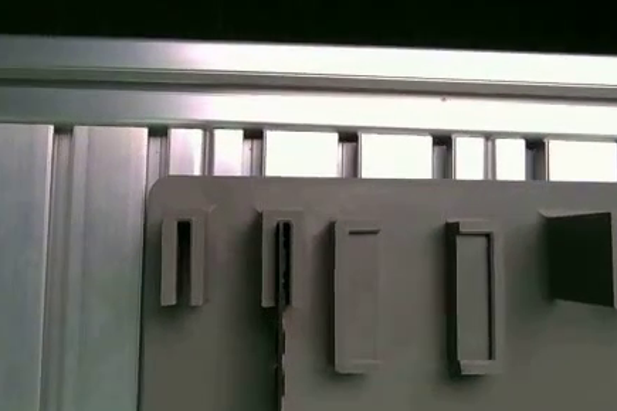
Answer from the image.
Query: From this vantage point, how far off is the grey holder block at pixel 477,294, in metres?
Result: about 0.215 metres
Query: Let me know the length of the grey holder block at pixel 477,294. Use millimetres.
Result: about 59 millimetres
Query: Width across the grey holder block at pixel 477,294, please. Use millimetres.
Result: about 21 millimetres
